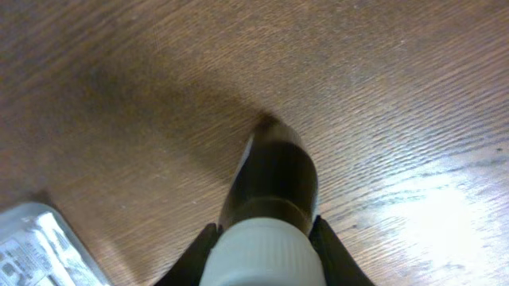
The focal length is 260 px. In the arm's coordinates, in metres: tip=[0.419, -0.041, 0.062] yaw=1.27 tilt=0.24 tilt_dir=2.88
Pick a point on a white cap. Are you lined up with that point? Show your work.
White cap: pixel (264, 255)
Going straight down, the gripper lands at: (253, 176)
Offset right in the image ≈ 0.003 m
Offset up in the image ≈ 0.014 m (measured in the arm's xy plane; from this camera angle, the point appears below the landing spot)
Image right, in the arm's axes = (cos(yaw), sin(yaw)) = (cos(1.27), sin(1.27)) = (0.296, 0.955)
Image up, in the arm's axes = (-sin(yaw), cos(yaw)) = (-0.955, 0.296)
Move = offset right × image right + offset up × image up = 0.003 × (0.296, 0.955) + 0.014 × (-0.955, 0.296) = (-0.012, 0.007) m
Goal = tip + move = (0.419, -0.041) + (-0.012, 0.007) = (0.407, -0.034) m
Length of the move = √((-0.012)² + 0.007²) = 0.014 m
Lined up (within 0.02 m)? 0.014 < 0.02, so yes
